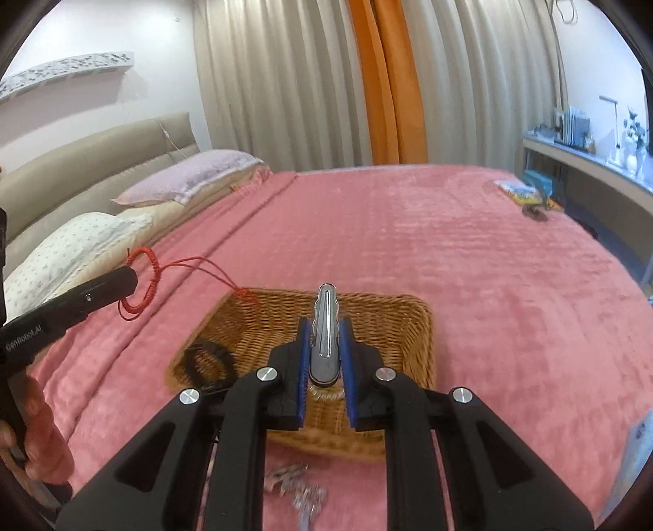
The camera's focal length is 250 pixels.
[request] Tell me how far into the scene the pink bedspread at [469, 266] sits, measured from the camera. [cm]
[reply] 41.3
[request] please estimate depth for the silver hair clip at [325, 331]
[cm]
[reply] 12.3
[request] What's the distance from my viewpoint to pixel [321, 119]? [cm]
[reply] 166.4
